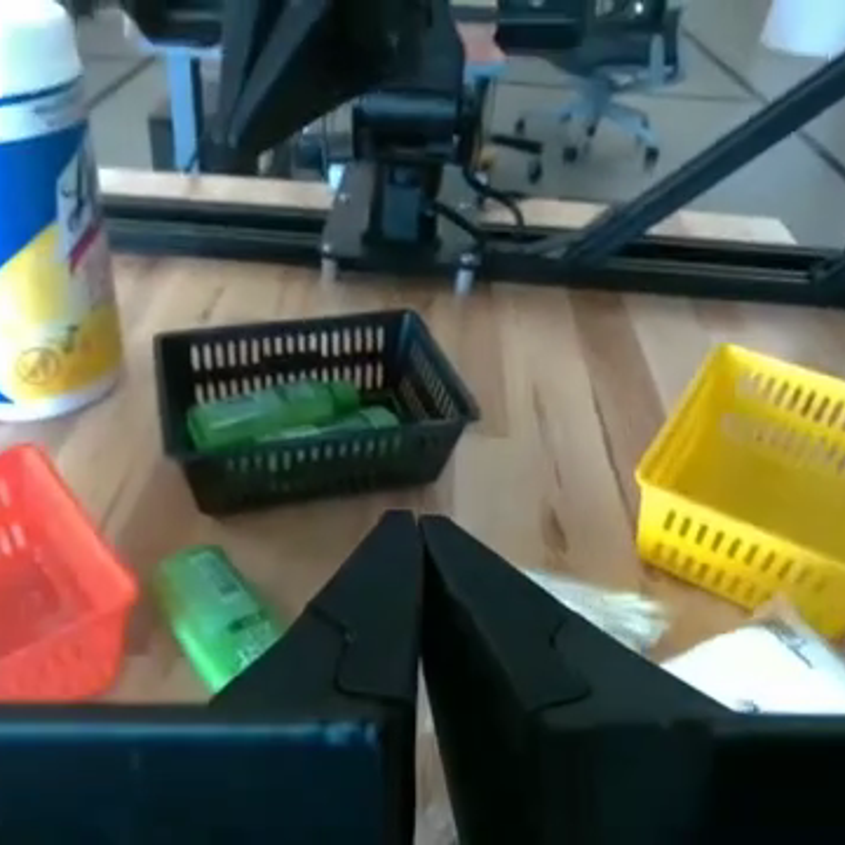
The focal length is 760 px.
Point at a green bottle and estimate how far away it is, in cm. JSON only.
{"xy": [228, 630], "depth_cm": 31.1}
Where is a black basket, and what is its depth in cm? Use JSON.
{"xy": [374, 350], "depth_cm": 47.0}
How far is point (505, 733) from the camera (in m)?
0.07
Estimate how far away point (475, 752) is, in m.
0.07
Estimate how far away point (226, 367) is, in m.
0.45
